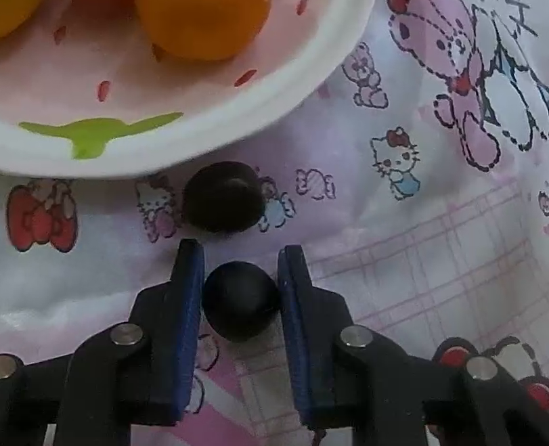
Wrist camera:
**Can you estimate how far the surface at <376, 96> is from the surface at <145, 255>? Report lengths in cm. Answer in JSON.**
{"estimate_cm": 9.6}

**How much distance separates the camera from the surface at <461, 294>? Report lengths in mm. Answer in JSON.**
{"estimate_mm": 135}

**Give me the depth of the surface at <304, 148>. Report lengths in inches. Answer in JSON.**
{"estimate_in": 5.4}

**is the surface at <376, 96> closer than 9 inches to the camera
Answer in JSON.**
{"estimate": true}

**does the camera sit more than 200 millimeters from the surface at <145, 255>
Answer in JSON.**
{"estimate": false}

